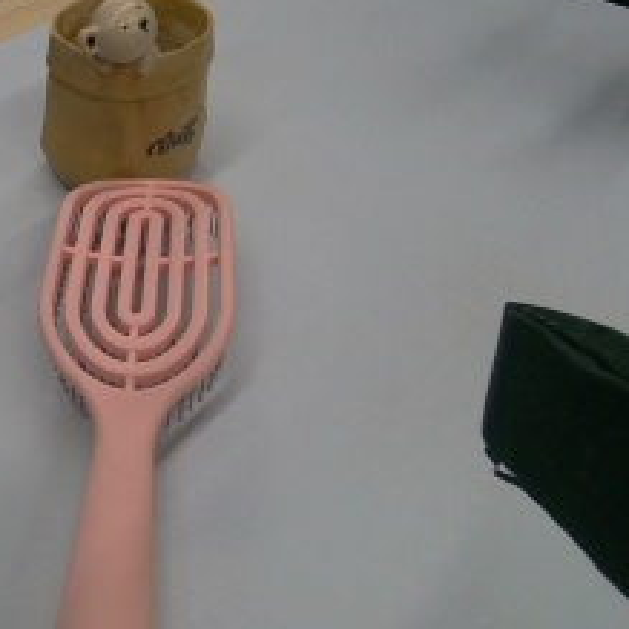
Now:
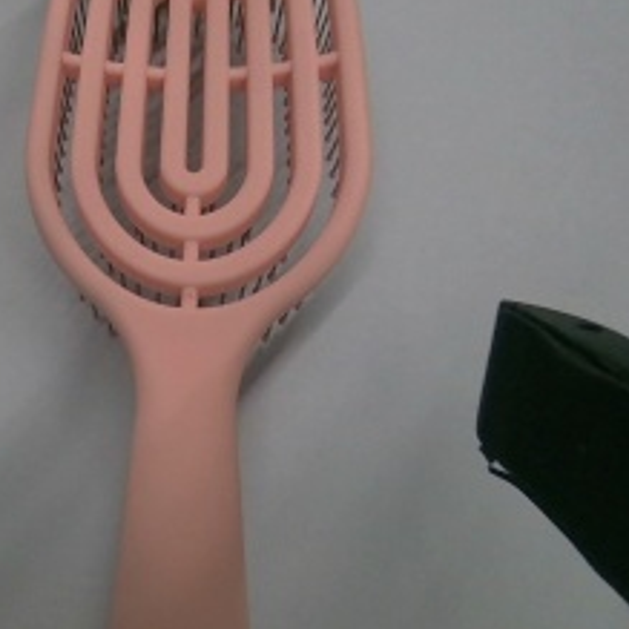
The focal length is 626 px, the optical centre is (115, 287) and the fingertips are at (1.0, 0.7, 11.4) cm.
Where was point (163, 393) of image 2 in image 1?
[111, 440]
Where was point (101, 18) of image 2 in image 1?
[88, 227]
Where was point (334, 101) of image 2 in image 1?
[217, 278]
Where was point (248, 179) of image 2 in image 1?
[166, 318]
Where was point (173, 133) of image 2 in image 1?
[125, 292]
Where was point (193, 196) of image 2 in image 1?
[134, 326]
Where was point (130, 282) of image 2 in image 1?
[96, 374]
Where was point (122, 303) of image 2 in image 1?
[89, 384]
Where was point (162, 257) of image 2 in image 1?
[115, 360]
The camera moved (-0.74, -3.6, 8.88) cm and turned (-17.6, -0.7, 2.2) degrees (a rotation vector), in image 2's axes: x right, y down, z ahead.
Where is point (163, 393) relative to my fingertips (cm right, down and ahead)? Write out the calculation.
Match in image 1: (111, 440)
Lens distortion: small
Without the rotation = (111, 440) rotated by (17.6, 0.7, -2.2) degrees = (121, 245)
Parallax in y = 245 - 393 = -148 px
Pixels from centre = 245 - 287 = -42 px
Depth = (focal length * move down - pixels from centre * move ahead) / parallax = (626 * (-3.6) - (-42) * 8.88) / (-148) = (-2253.6 - (-372.96)) / (-148) = -1880.64 / (-148) = 12.7 cm
Right of the camera = (x - centre x) * depth / focal length = (163 - 115) * 12.7 / 626 = 1.0 cm
Down from the camera = (y - centre y) * depth / focal length = (393 - 287) * 12.7 / 626 = 2.2 cm
Offset = (right, down, depth) - fingertips = (1.0, 2.2, 12.7) - (1.0, 0.7, 11.4) = (0.0, 1.5, 1.3) cm
If I closed now, would that point be between the fingertips? maybe
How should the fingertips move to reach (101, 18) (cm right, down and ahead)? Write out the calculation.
Match in image 1: (88, 227)
Lens distortion: small
Without the rotation = (88, 227) rotated by (17.6, 0.7, -2.2) degrees = (87, 22)
Parallax in x = 87 - 101 = -14 px
Pixels from centre = 87 - 115 = -28 px
Depth = (focal length * move right - pixels from centre * move ahead) / parallax = (626 * (-0.74) - (-28) * 8.88) / (-14) = (-463.24 - (-248.64)) / (-14) = -214.6 / (-14) = 15.3 cm
Right of the camera = (x - centre x) * depth / focal length = (101 - 115) * 15.3 / 626 = -0.3 cm
Down from the camera = (y - centre y) * depth / focal length = (18 - 287) * 15.3 / 626 = -6.6 cm
Offset = (right, down, depth) - fingertips = (-0.3, -6.6, 15.3) - (1.0, 0.7, 11.4) = (-1.3, -7.3, 3.9) cm
If I closed now, would that point be between the fingertips? no
